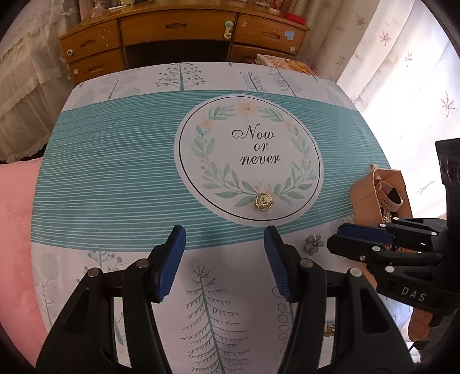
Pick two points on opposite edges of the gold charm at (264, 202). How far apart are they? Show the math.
Real span ≈ 1.9 cm
Opposite edges: (256, 197), (271, 206)
Span in the image = √((271 - 256)² + (206 - 197)²) = 17 px
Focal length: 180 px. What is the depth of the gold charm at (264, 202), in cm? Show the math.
Depth = focal length · real span / span in the image = 180 · 1.9 / 17 = 20.1 cm
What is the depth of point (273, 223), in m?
0.176
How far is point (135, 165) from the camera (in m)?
0.181
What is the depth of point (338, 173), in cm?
22.1
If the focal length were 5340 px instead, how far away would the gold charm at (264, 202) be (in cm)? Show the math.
Depth = focal length · real span / span in the image = 5340 · 1.9 / 17 = 596.8 cm
